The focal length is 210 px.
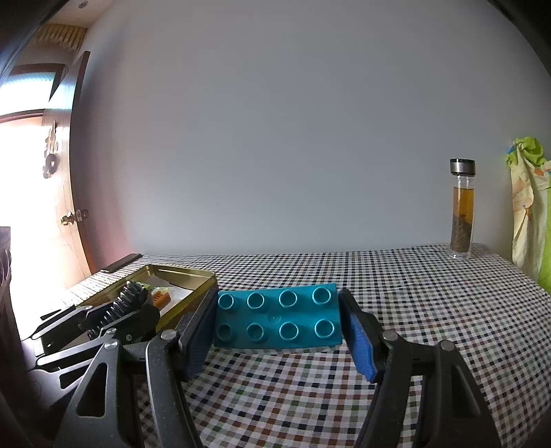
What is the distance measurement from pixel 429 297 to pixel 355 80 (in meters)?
0.47

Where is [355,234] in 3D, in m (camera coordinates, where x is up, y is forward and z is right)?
(0.003, 0.475, 0.184)

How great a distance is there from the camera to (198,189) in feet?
1.81

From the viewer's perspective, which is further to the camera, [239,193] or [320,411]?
[239,193]

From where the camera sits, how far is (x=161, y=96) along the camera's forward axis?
496 mm

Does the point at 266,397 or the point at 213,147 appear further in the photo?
the point at 213,147

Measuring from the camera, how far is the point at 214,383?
172 millimetres

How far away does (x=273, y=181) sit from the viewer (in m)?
0.49

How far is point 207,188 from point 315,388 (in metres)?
0.52

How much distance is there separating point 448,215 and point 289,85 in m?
0.50

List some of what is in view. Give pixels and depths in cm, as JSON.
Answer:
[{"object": "teal studded brick", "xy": [277, 319], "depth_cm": 9.2}]

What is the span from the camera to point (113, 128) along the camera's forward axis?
1.907 ft

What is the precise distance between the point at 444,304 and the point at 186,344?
324mm

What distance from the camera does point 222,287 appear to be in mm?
385

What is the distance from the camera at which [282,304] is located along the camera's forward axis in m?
0.09

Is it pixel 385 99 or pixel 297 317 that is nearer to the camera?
pixel 297 317

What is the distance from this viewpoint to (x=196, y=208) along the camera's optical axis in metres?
0.57

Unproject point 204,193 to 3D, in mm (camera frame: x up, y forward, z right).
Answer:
(118, 549, -200)
